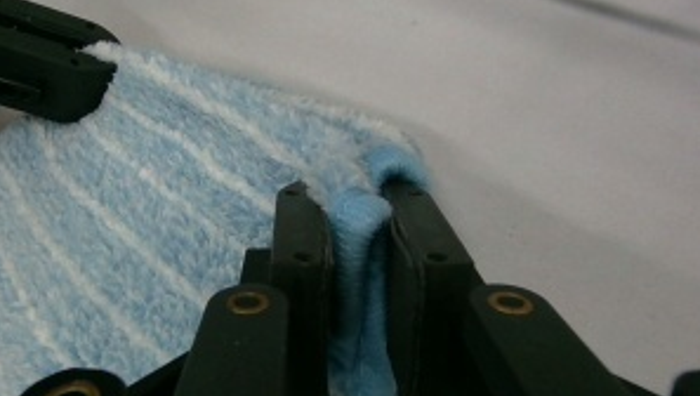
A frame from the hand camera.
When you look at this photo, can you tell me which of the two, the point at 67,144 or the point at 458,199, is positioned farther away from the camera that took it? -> point at 67,144
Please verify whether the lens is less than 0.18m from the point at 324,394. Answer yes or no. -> yes
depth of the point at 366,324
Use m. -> 0.088
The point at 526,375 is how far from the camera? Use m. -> 0.055
